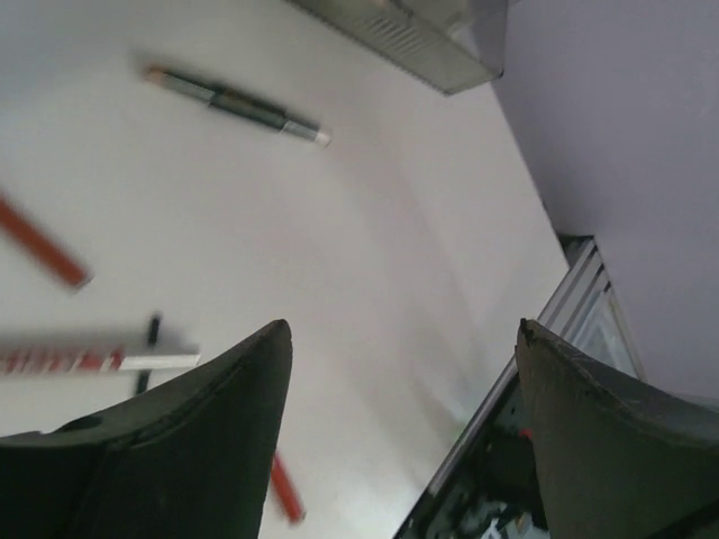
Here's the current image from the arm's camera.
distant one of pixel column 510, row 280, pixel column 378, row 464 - Pixel column 510, row 280.
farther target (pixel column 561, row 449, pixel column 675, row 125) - Pixel column 675, row 125.
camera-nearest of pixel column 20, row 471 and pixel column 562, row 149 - Pixel column 20, row 471.
